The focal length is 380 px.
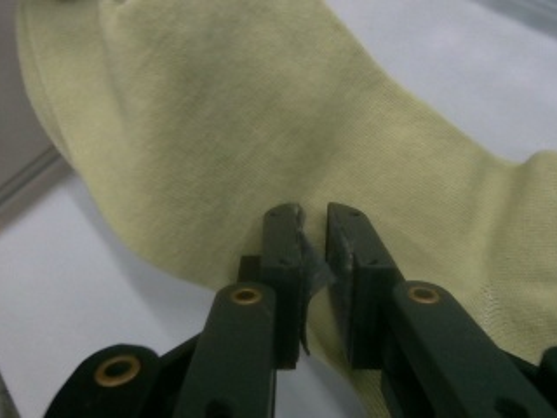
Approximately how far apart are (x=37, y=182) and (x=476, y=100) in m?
0.165

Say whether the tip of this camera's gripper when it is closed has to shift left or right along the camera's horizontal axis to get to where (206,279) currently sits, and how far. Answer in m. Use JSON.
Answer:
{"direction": "left", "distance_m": 0.026}

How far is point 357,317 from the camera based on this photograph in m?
0.068

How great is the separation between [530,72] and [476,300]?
0.094 m

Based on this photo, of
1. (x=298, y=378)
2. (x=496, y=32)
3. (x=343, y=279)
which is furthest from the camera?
(x=496, y=32)

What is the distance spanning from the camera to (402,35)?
5.89 inches

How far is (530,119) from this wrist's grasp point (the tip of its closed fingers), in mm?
86

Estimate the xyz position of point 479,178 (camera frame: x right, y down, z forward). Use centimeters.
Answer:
(5.4, -0.8, 10.1)

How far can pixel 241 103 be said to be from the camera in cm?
8.7

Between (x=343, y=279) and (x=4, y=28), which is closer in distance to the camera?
(x=343, y=279)

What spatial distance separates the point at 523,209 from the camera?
0.103 metres

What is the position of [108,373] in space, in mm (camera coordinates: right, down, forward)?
(-24, 23, 52)

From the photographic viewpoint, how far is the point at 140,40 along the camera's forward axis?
77 mm

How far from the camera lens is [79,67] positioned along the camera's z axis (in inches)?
3.33

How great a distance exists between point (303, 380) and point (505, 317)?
0.052 m

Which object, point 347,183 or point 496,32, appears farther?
point 496,32

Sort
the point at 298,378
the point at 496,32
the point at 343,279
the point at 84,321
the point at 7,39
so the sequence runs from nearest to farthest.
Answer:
the point at 343,279, the point at 298,378, the point at 84,321, the point at 496,32, the point at 7,39

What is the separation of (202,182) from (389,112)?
5.4 centimetres

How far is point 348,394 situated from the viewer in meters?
0.098

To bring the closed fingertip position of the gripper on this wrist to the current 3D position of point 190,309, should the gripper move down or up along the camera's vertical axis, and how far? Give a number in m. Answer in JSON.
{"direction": "down", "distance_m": 0.024}

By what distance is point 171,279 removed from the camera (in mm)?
122

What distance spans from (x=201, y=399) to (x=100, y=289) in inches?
3.68

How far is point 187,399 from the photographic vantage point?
0.147 ft

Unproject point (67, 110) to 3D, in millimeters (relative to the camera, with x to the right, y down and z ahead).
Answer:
(-48, -22, 85)

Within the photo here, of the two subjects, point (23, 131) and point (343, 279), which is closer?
point (343, 279)

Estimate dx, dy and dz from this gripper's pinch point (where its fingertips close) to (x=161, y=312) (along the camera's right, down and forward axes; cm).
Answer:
(-4.5, 2.6, 0.5)

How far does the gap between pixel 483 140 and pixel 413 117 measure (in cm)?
3.7
